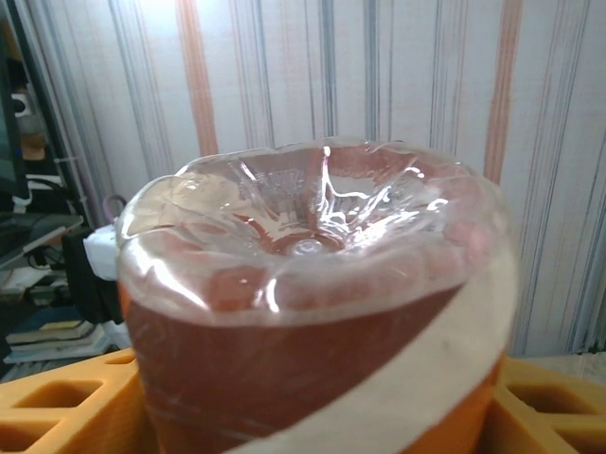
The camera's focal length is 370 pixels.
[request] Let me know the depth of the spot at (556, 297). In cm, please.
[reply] About 79.4cm.
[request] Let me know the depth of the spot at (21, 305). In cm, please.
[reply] About 114.6cm.
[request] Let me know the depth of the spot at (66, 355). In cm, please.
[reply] About 89.9cm.
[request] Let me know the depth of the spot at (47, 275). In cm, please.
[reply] About 126.1cm.
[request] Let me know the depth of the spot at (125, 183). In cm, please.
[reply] About 71.2cm.
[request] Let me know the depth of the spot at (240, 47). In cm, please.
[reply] About 62.3cm.
